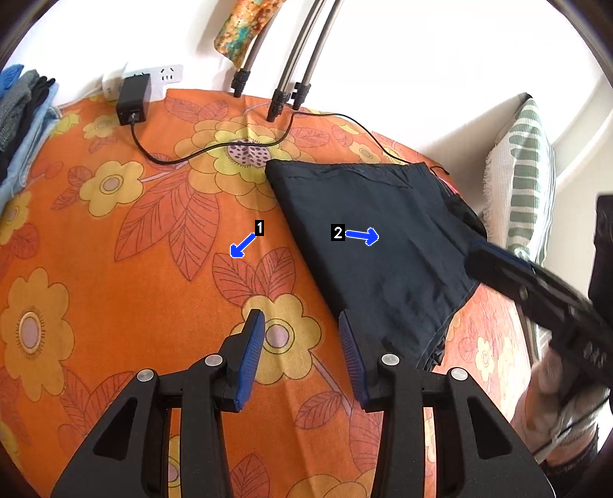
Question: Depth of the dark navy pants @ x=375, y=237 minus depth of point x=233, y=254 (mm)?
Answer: approx. 64 mm

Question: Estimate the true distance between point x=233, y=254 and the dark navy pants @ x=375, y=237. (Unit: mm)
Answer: approx. 151 mm

